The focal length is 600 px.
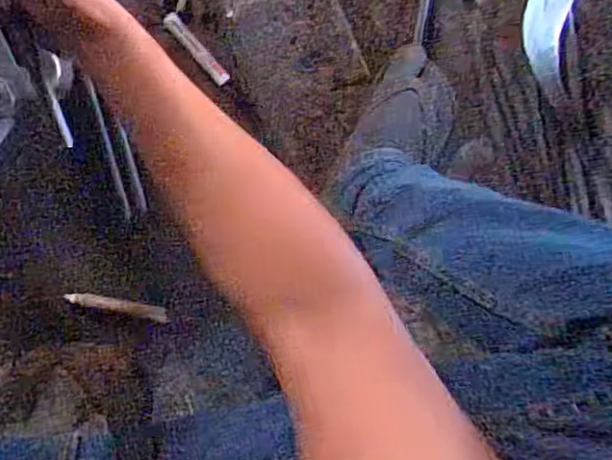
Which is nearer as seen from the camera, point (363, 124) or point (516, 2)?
point (363, 124)

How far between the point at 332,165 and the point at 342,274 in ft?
0.972

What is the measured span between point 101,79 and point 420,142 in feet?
1.116

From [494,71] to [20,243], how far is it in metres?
0.600

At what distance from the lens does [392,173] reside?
557mm

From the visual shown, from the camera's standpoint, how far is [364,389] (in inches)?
12.54

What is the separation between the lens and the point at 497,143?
0.770 m

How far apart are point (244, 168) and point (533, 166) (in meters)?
0.537

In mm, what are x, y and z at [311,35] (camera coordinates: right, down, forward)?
(6, -217, 660)

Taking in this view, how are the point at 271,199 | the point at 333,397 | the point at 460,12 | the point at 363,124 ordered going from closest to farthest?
the point at 333,397, the point at 271,199, the point at 363,124, the point at 460,12

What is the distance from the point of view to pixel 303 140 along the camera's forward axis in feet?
2.191

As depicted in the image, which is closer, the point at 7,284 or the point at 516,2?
the point at 7,284

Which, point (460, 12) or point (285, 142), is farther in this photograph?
point (460, 12)

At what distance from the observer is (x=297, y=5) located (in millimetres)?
648

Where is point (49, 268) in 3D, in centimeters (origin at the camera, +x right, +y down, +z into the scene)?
(-29.3, 4.5, 66.7)

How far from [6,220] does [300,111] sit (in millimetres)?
355

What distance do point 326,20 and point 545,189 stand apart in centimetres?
35.6

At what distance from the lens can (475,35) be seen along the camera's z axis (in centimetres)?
75.4

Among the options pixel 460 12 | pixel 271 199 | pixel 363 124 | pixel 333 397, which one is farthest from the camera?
pixel 460 12

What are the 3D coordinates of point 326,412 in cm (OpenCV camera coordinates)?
(1.0, 9.4, 32.7)

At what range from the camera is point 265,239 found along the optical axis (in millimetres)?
371

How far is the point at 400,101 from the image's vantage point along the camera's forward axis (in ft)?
2.157

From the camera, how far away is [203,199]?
1.286 feet
